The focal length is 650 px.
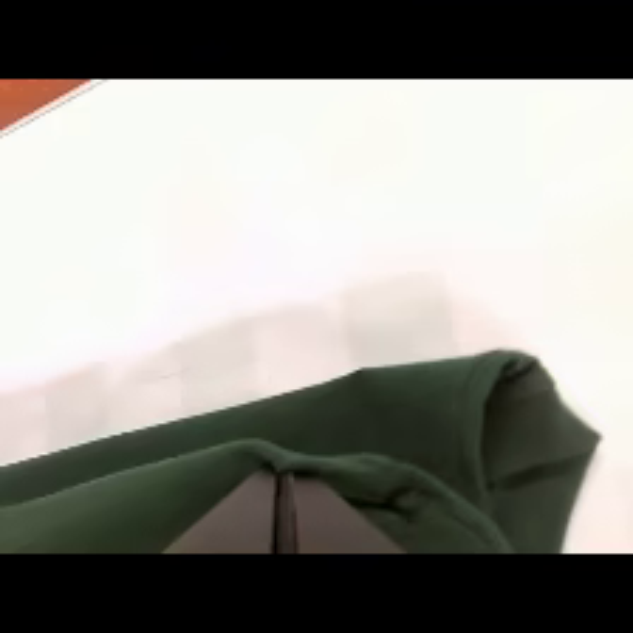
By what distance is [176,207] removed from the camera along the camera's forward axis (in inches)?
10.97

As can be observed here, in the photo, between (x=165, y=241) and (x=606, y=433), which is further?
(x=165, y=241)

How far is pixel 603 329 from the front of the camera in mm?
196

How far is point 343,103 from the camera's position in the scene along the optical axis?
0.248 meters

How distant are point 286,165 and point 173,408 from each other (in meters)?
0.109

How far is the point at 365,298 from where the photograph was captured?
23.4 cm

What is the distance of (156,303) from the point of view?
0.278 metres

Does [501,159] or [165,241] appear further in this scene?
[165,241]

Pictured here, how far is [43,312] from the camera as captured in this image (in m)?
0.307

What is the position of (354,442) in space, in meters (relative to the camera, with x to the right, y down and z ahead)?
(0.026, 0.029, 0.210)

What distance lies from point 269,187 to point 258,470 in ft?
0.402

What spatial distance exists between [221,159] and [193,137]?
1.9 centimetres

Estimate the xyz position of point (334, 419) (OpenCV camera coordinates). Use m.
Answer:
(0.020, 0.022, 0.215)

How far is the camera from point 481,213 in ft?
0.712

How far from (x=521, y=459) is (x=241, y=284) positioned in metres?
0.124

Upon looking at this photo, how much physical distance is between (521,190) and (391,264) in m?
0.048

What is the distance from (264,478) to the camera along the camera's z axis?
17.8cm

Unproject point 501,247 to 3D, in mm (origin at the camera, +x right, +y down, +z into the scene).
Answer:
(74, -35, 213)

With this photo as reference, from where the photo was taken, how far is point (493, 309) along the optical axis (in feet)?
0.697

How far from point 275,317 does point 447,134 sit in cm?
9.0
